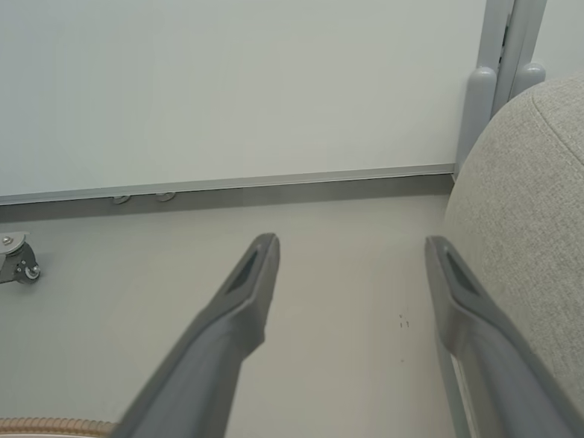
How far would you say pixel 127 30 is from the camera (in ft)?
1.59

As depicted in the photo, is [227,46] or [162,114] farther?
[162,114]

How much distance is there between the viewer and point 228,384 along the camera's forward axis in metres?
0.08

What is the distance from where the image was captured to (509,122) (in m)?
0.24

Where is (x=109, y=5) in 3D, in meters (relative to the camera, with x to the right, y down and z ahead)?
(-0.224, -0.263, 0.468)

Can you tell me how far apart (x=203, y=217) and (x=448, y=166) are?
1.458 ft

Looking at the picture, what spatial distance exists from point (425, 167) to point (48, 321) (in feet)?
2.05

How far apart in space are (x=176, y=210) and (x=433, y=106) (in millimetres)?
498

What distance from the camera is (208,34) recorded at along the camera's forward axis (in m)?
0.48

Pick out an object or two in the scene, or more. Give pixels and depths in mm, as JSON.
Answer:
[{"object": "bare grey floor", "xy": [345, 366], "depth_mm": 445}]

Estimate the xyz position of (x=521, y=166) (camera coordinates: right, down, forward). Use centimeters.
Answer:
(14.2, -3.2, 21.0)

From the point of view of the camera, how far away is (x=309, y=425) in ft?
1.33

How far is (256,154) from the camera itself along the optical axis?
59.7 centimetres

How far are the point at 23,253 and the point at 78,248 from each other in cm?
8.2

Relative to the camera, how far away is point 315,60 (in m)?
0.49

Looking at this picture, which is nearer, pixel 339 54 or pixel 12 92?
pixel 339 54

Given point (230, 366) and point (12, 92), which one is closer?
point (230, 366)

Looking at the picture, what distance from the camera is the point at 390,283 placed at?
1.698 ft
